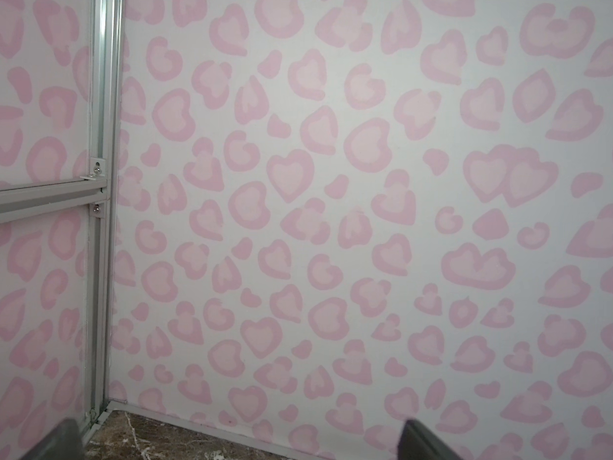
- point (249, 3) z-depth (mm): 480
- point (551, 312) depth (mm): 580
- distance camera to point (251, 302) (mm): 558
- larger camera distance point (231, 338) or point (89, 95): point (231, 338)
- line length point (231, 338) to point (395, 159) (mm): 382
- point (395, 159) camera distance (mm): 533
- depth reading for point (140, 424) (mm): 531
